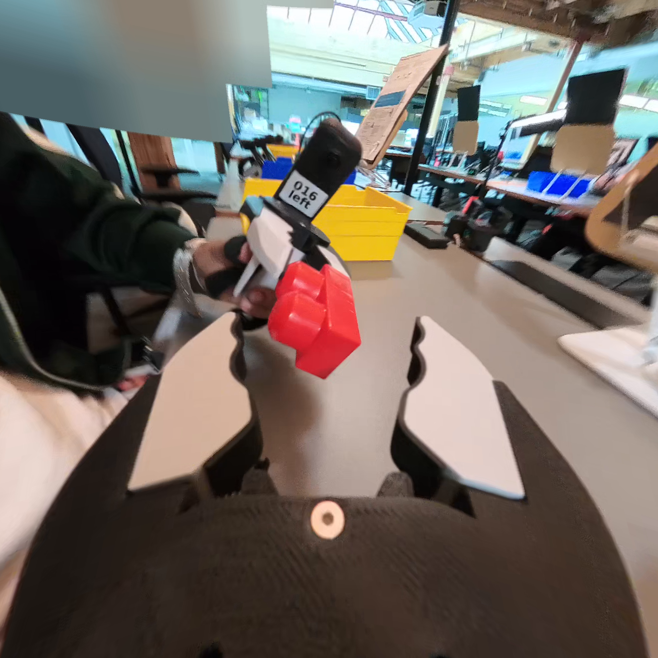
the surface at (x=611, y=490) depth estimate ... 8.3 in
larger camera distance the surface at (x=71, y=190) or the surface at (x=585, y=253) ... the surface at (x=585, y=253)
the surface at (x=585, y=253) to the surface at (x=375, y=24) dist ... 235.6 in
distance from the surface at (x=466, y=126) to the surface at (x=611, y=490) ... 115.5 in
